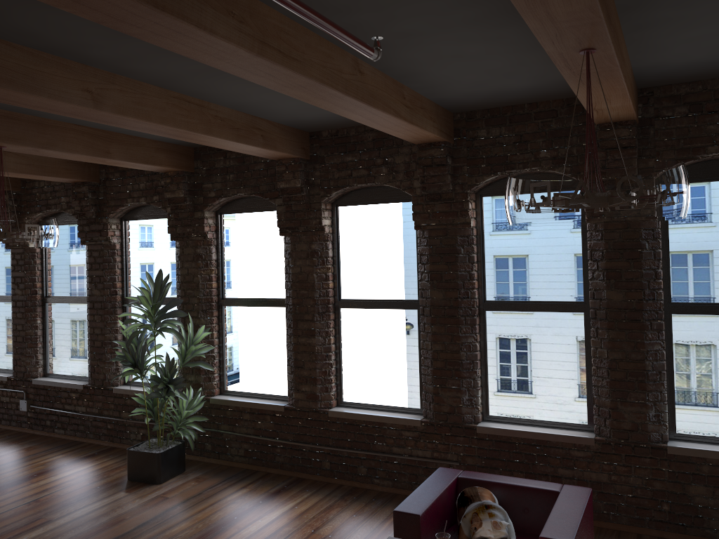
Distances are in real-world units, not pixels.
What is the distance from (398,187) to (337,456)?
104 inches

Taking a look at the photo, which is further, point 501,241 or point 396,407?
point 396,407

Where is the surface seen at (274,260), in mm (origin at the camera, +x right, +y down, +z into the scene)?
(-890, 210, 6541)

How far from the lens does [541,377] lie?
526 centimetres

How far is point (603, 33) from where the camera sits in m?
2.71

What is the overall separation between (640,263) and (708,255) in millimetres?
511

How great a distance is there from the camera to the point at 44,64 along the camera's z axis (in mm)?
3537

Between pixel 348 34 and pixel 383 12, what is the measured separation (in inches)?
31.8

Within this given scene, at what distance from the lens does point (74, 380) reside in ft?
25.7

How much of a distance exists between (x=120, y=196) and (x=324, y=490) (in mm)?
4035

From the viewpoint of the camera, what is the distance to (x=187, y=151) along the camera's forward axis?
6.65 metres

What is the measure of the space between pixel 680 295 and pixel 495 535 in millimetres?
2450

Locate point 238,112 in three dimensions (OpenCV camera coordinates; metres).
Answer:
(-0.99, -1.05, 5.10)

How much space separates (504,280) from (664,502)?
2.06 m

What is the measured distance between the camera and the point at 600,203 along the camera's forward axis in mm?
2545

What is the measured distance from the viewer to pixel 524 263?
5355 mm

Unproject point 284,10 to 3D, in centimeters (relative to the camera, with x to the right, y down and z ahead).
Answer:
(-37, -112, 304)

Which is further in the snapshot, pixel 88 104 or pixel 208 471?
pixel 208 471

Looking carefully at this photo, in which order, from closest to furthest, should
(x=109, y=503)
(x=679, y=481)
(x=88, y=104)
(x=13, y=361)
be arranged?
1. (x=88, y=104)
2. (x=679, y=481)
3. (x=109, y=503)
4. (x=13, y=361)

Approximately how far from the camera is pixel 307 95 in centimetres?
361

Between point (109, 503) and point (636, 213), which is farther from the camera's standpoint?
point (109, 503)

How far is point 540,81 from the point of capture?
4.46 m

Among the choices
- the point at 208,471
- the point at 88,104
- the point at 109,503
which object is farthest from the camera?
the point at 208,471
